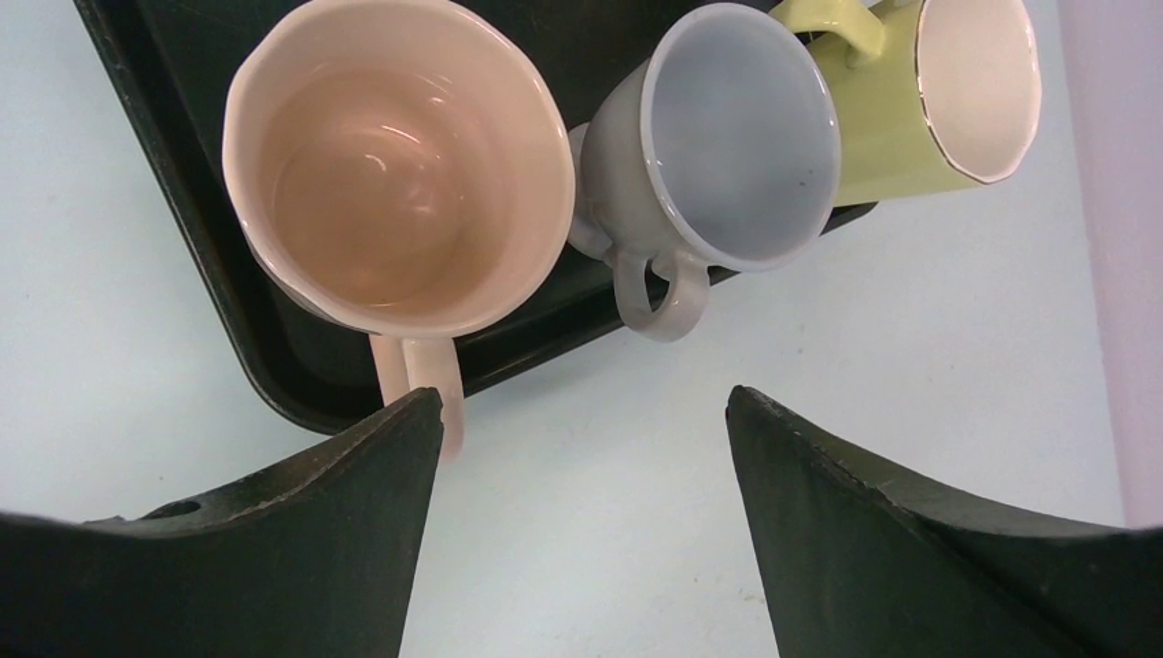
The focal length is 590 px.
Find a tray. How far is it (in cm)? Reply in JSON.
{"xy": [176, 44], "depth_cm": 19.6}
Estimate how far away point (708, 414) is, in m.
0.305
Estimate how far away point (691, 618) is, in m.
0.302
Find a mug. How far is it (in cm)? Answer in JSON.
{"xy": [398, 165], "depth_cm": 22.8}
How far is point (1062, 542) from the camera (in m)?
0.046
